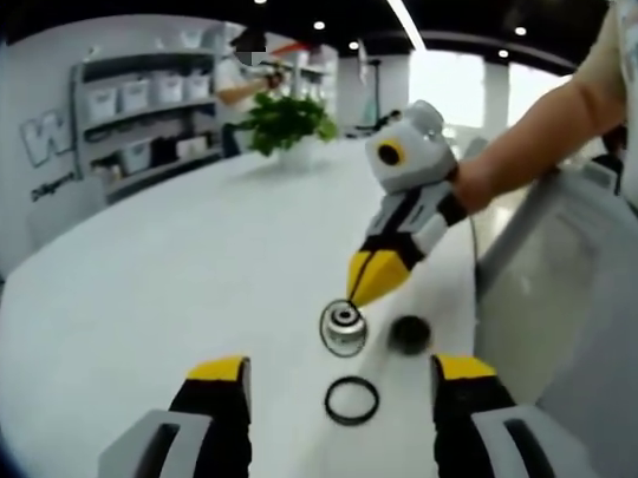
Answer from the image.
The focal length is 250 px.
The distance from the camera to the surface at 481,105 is 138.0 inches.
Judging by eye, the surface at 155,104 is 63.1 inches from the camera.
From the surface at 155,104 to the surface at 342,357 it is 93.5 inches.
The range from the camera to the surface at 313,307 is 11.3 inches.
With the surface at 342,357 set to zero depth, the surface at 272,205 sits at 14.5 inches.
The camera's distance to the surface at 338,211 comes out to 21.1 inches.
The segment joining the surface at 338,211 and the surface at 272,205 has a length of 6.5 inches.
